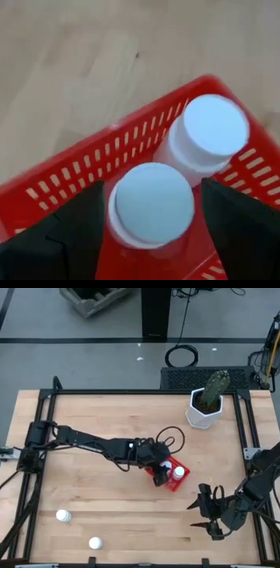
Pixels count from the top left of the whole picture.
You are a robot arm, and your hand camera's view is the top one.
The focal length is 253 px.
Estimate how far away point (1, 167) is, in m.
0.181
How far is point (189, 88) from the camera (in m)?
0.156
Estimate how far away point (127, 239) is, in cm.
11.9
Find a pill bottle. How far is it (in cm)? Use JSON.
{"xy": [151, 204], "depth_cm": 11.0}
